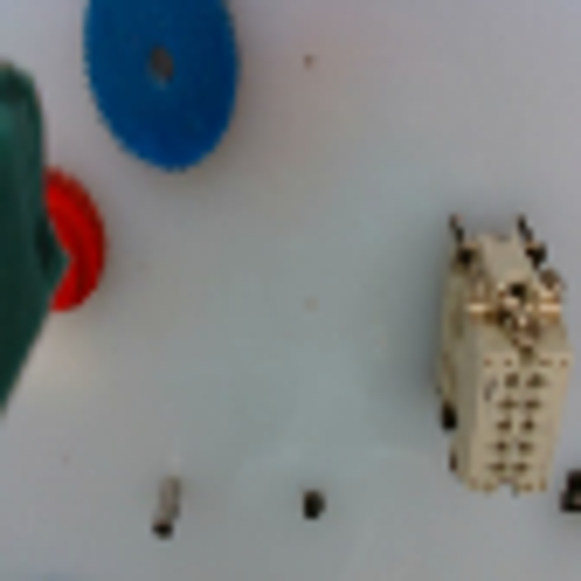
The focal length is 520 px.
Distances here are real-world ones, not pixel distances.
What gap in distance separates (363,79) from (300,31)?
3.3 centimetres

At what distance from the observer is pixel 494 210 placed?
0.231 m

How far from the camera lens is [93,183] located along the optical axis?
23.0cm

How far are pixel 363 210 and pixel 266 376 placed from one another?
3.81 inches

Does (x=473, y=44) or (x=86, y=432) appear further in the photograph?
(x=86, y=432)

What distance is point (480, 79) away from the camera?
0.209m

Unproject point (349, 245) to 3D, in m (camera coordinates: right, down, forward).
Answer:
(0.025, -0.021, 0.238)

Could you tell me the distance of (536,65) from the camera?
20.6 centimetres

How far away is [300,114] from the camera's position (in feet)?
0.709

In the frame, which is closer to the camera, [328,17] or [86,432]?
[328,17]

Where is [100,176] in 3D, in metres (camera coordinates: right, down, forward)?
(-0.089, -0.053, 0.229)

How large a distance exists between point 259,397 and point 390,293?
86mm

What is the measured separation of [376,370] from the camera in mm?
263

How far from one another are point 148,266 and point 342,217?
0.307ft

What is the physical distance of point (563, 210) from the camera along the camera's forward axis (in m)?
0.231

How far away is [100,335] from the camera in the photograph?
0.257 m
